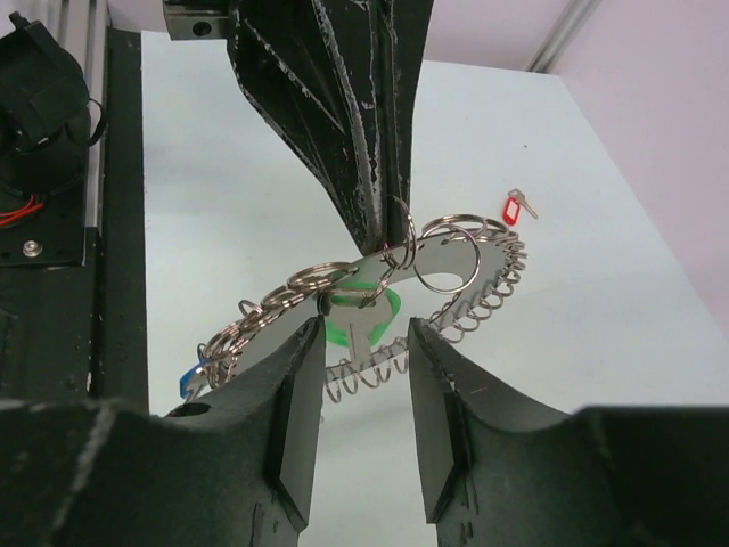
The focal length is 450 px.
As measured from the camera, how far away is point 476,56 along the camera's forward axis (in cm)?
79.6

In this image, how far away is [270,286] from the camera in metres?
0.439

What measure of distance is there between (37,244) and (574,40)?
85.0 centimetres

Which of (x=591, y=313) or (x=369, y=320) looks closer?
(x=369, y=320)

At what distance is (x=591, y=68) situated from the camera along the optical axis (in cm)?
74.8

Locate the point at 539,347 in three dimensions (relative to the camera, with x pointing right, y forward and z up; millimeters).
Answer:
(190, 496, -79)

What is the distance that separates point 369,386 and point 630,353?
0.340 meters

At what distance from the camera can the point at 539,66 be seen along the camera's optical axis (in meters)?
0.823

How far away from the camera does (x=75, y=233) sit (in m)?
0.401

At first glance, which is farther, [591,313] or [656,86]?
[656,86]

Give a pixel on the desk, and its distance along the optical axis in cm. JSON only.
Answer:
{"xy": [228, 171], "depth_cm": 49.4}

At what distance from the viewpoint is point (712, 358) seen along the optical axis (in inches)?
22.28

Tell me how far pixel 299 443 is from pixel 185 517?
4.9 centimetres

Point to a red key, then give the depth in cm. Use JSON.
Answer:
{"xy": [514, 212], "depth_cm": 58.7}

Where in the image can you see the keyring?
[461, 275]

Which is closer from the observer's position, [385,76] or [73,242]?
[385,76]

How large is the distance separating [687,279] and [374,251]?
26.12 inches

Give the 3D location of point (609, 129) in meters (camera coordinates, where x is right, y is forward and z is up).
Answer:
(0.397, 0.728, 0.242)

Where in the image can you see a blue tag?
(191,383)

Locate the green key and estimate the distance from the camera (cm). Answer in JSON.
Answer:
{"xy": [381, 304], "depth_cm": 15.1}

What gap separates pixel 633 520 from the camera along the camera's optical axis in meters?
0.030

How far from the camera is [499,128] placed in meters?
0.678
